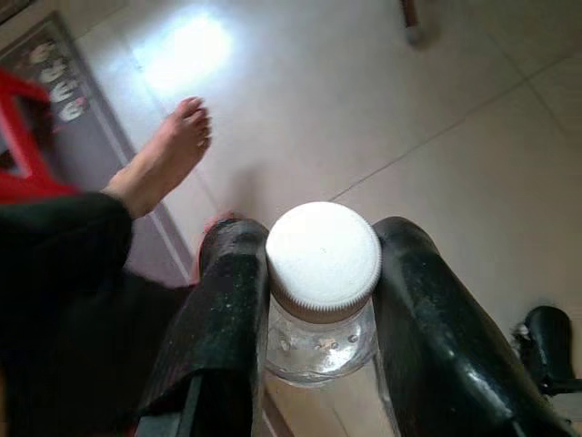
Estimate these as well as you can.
Report the depth value at the spot at (206, 26). Somewhere near 29.2 in.
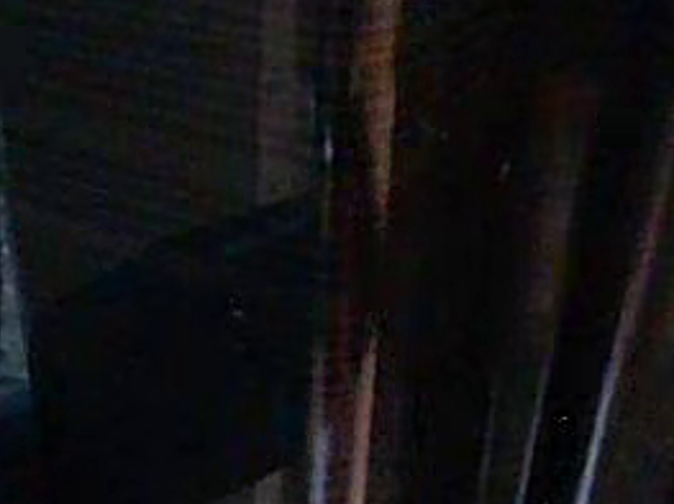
Report the depth value at the spot at (119, 78). Somewhere near 2.7 in.
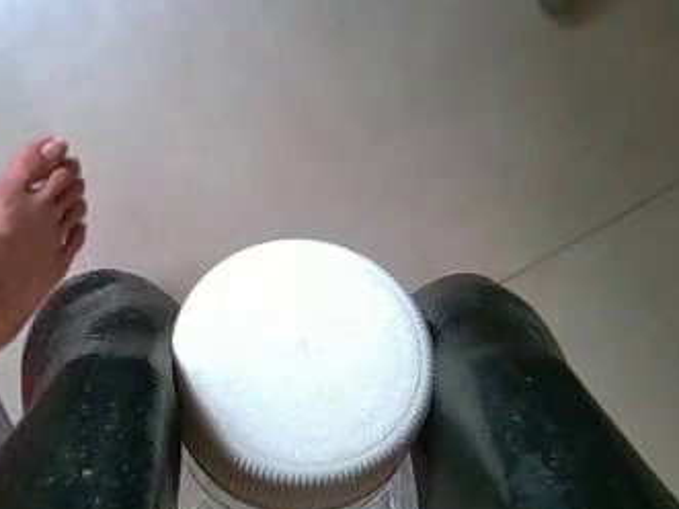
Report the depth value at the spot at (130, 83). Somewhere near 27.8 in.
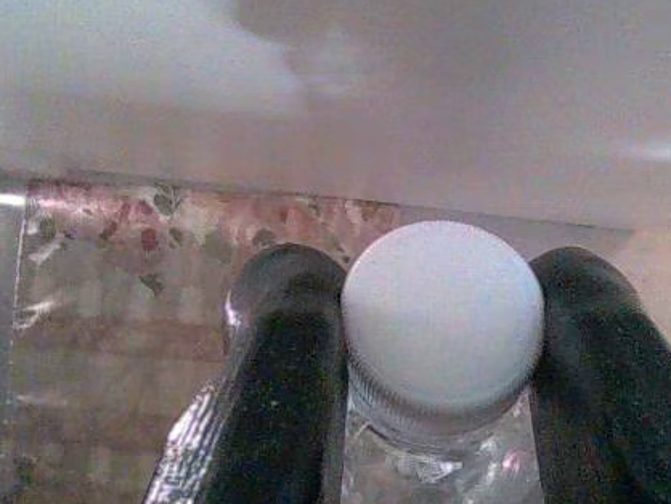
Report the depth value at the spot at (373, 321). Somewhere near 3.4 in.
